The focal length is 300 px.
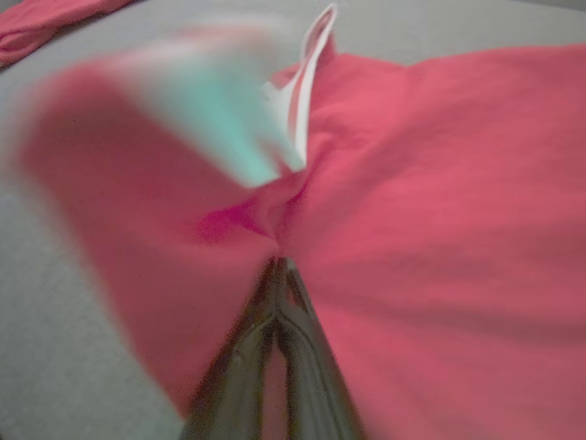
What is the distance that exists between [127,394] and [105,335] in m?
0.03

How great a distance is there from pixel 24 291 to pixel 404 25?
306 mm

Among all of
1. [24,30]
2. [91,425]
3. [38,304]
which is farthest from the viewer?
[24,30]

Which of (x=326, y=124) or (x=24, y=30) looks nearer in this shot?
(x=326, y=124)

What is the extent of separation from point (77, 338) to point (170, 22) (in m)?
0.30

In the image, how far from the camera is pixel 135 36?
0.950 feet

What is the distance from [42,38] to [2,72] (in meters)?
0.06

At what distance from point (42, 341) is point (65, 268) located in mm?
37

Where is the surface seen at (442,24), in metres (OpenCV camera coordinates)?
(0.110, -0.144, 0.236)

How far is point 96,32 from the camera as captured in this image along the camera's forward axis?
312 mm

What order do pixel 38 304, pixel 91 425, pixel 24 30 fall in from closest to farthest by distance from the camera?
1. pixel 91 425
2. pixel 38 304
3. pixel 24 30

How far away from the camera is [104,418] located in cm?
10.8

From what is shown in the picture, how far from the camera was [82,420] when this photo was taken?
0.360 ft

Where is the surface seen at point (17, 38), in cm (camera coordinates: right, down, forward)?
(-28.3, -18.8, 29.2)

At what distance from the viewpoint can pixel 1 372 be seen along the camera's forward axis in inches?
5.03

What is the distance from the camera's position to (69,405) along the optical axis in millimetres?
113

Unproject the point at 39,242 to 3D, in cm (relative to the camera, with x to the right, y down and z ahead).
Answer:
(-14.6, 1.2, 16.0)

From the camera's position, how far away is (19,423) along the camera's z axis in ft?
0.37

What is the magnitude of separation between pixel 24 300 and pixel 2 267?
0.04 metres

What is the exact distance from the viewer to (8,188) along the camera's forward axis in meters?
0.19

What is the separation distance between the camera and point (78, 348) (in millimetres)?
125
